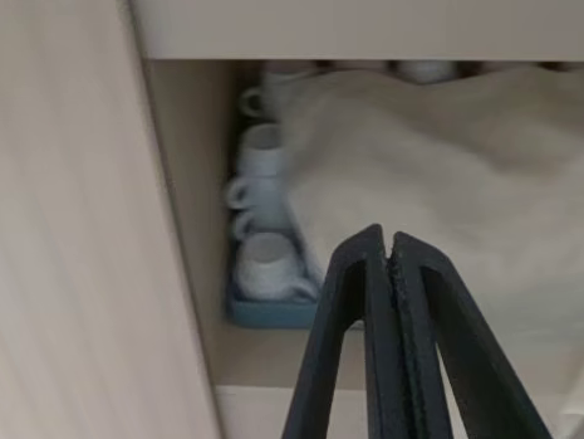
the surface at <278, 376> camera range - 0.869 meters
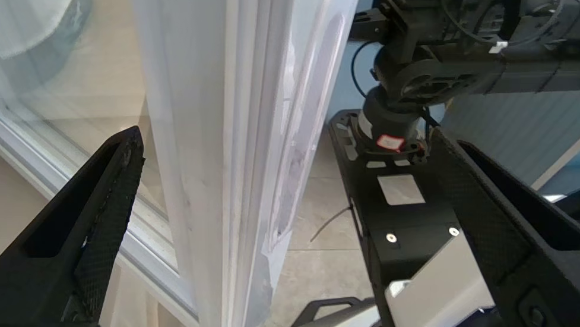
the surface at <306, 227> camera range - 1.517 meters
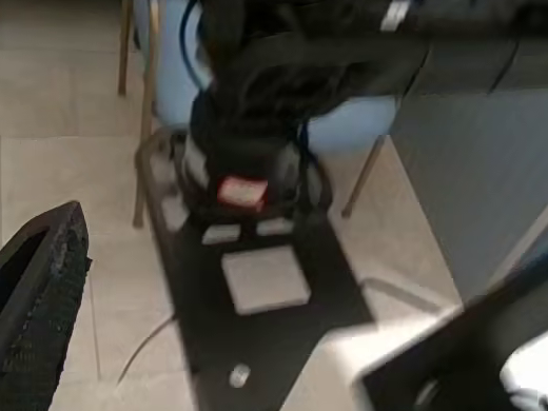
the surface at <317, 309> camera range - 0.531 meters
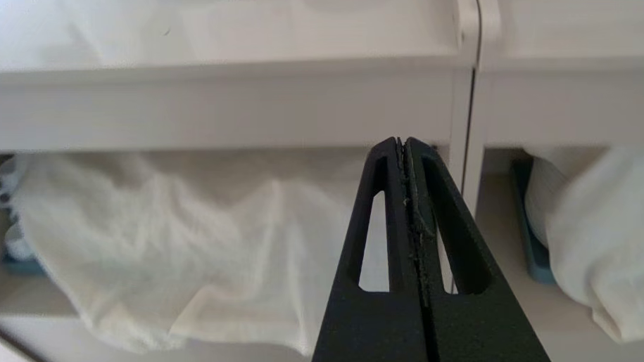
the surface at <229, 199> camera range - 0.710 meters
